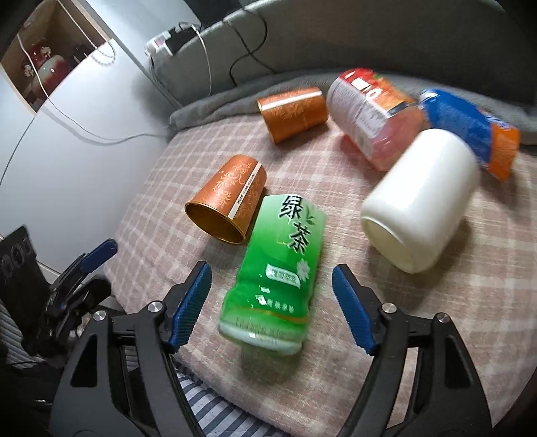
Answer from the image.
What's the actual width across the green tea bottle near x=278, y=268? (in millimeters) Tell me briefly.
Answer: Close to 53 mm.
How far apart are the red-labelled bottle near x=372, y=114 and the green tea bottle near x=278, y=268 in real space, point to point? (in millimeters) Tell me briefly.
Answer: Looks like 145 mm.
Which is nearer to the camera, would you say: the white jar near x=419, y=201 or the green tea bottle near x=278, y=268? Tell me briefly.
Answer: The white jar is nearer.
